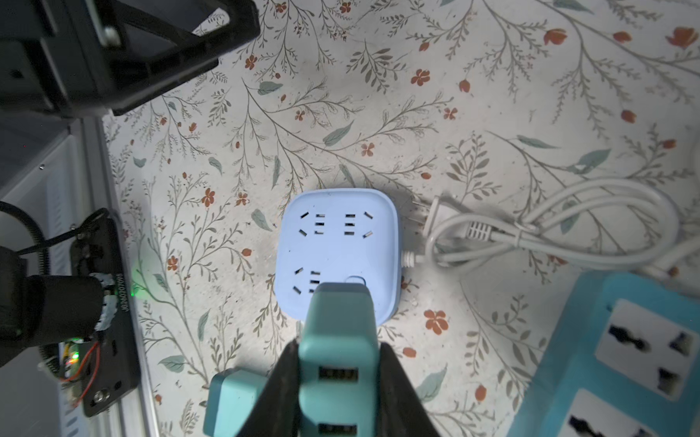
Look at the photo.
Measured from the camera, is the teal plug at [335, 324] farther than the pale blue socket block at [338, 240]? No
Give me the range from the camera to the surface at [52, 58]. 78 mm
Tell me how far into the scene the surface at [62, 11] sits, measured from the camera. 75 mm
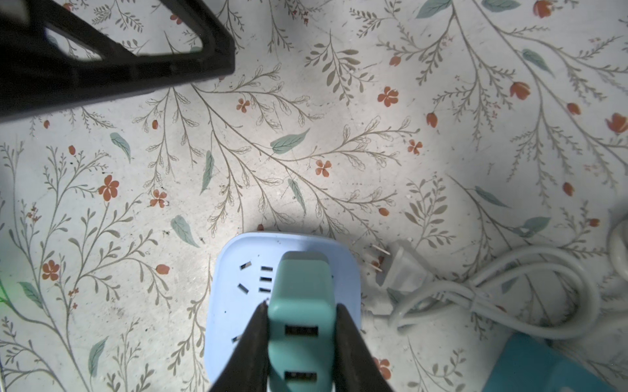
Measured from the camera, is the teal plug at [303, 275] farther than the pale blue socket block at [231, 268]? No
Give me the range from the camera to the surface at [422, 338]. 160 mm
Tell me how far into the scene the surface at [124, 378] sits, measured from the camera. 169 mm
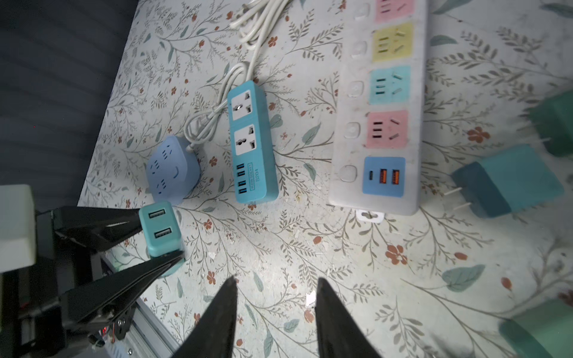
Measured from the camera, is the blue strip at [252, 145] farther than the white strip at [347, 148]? Yes
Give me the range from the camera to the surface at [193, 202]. 345 mm
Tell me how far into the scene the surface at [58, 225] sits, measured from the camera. 154 mm
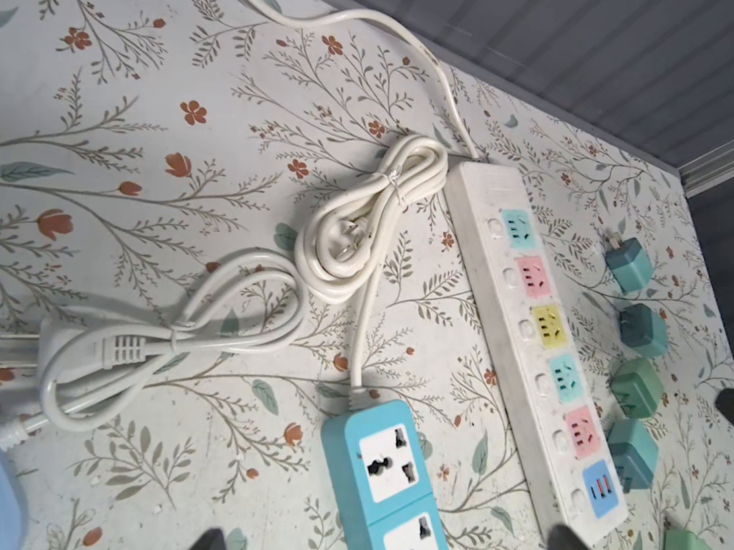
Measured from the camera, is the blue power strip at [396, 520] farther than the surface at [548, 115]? No
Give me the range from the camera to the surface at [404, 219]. 368 mm
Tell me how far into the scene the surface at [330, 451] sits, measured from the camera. 264 mm
